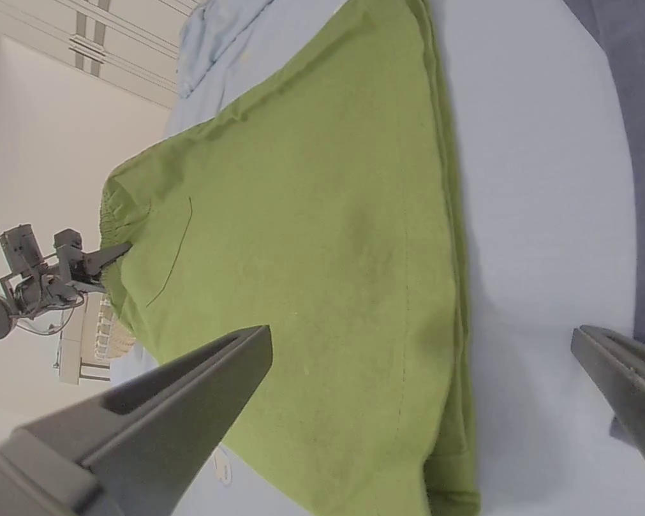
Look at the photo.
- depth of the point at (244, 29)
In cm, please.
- 56.0 cm
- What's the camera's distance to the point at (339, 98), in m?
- 0.182 m
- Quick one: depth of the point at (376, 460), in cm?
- 10.8 cm
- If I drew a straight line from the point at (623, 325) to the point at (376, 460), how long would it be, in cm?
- 8.9 cm
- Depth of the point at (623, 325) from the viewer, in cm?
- 6.7 cm
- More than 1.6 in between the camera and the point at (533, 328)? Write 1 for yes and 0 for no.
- 1
